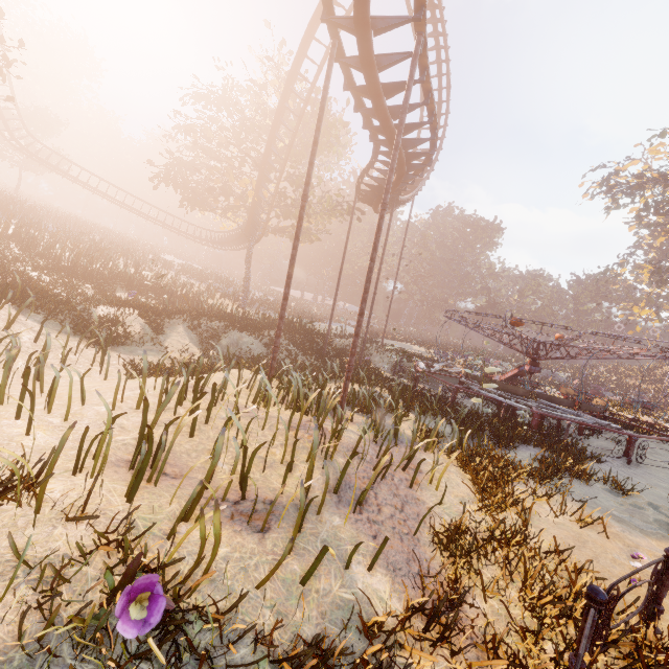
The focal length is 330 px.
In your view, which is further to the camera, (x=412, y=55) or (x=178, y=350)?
(x=178, y=350)

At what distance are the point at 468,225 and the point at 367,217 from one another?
22573 millimetres

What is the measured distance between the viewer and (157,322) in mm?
13969

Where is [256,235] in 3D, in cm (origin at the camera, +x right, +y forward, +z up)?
(-670, 2880, 850)

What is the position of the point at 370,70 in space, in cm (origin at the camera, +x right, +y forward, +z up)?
(85, 788, 622)

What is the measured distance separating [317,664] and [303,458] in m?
3.31

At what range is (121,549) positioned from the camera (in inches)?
116

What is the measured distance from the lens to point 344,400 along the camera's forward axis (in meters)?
8.38

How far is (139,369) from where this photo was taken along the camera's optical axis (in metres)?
10.0

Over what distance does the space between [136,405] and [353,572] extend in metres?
4.53

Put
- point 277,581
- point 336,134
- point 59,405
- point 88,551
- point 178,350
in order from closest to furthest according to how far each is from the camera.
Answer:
1. point 88,551
2. point 277,581
3. point 59,405
4. point 178,350
5. point 336,134

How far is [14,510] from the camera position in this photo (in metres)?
2.92

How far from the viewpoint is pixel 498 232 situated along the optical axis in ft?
224

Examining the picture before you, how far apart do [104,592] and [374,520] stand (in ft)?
11.7

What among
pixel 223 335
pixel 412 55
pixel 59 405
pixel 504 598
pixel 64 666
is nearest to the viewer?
pixel 64 666

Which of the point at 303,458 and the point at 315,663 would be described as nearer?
the point at 315,663

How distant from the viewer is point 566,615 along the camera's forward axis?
12.2 feet

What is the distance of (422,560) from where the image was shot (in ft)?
15.3

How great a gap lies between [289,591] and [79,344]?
31.8 feet

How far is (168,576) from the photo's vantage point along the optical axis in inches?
117

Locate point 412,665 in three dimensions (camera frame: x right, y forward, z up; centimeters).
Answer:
(75, 322, -318)

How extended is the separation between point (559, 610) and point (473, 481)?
137 inches

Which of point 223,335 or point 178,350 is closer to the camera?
point 178,350
